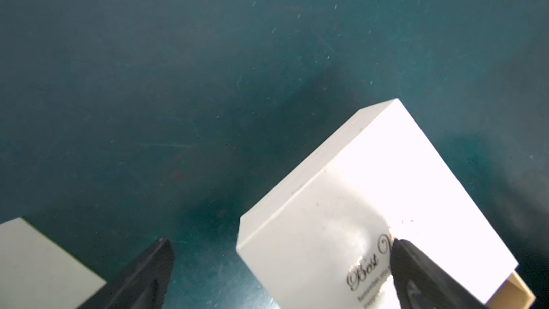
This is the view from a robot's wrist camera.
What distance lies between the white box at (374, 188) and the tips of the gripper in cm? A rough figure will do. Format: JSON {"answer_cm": 5}
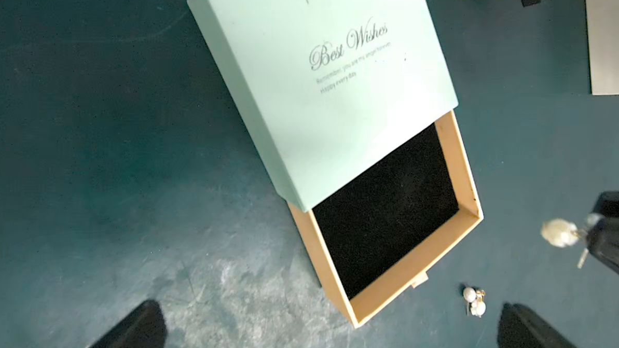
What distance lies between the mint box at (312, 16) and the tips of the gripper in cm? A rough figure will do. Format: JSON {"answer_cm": 10}
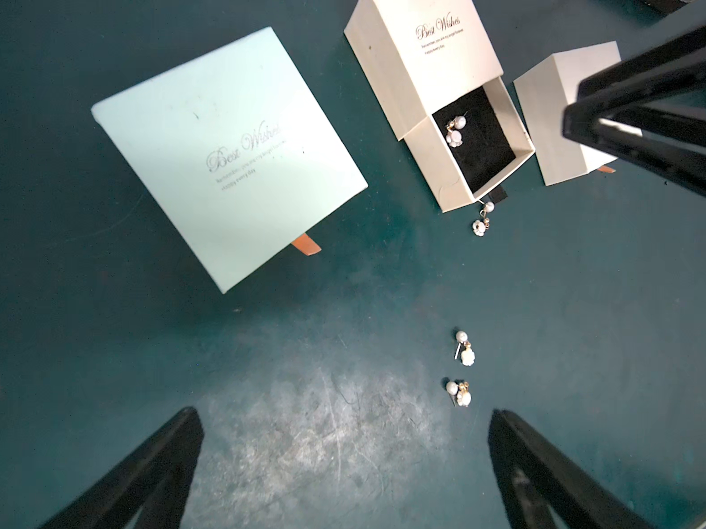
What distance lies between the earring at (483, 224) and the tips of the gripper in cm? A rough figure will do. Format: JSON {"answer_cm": 19}
